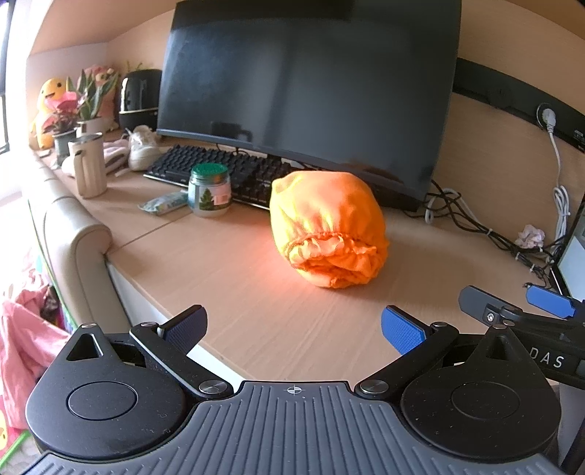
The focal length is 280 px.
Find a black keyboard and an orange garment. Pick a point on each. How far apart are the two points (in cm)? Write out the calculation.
Black keyboard: pixel (246, 173), depth ≈ 55.4 cm
Orange garment: pixel (327, 228), depth ≈ 33.1 cm
Offset across the image ≈ 18.5 cm
Depth offset = 55.4 − 33.1 = 22.3 cm
Total distance = √(offset across the image² + depth offset²) = √(18.5² + 22.3²) = 29.0 cm
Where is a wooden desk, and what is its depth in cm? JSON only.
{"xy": [256, 292], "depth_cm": 34.2}
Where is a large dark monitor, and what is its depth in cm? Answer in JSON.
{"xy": [310, 91], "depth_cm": 45.3}
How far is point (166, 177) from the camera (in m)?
0.578
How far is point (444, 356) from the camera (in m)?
0.085
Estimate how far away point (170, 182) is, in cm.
57.5
